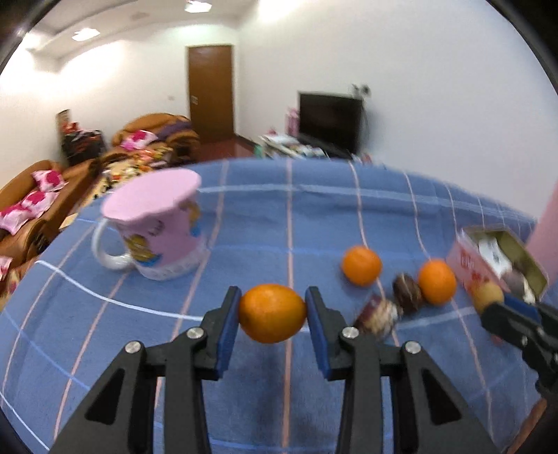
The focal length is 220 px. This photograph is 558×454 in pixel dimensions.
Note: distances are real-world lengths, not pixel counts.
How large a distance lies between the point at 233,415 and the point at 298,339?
7.4cm

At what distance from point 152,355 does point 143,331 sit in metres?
0.101

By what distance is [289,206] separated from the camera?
26.5 centimetres

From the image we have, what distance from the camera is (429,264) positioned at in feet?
0.552

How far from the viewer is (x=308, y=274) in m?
0.200

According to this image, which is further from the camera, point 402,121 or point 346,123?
point 346,123

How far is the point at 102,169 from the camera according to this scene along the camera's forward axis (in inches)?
86.81

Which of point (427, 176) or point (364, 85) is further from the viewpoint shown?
point (364, 85)

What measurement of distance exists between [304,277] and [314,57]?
2278mm

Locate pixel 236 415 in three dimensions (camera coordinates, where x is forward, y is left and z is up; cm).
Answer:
(9.9, 2.3, -11.1)

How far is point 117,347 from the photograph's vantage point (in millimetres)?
125

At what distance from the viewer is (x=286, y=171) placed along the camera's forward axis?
0.274m

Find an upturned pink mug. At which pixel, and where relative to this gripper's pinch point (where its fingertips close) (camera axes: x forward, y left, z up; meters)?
(157, 223), offset (0.024, 0.093, 0.047)

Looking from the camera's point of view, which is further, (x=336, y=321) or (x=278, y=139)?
(x=278, y=139)

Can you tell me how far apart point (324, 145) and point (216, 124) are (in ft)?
9.576

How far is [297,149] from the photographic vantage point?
1753 mm

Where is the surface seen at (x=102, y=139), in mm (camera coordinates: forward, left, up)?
(2485, 2939, 1705)

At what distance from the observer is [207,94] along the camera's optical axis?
10.500ft
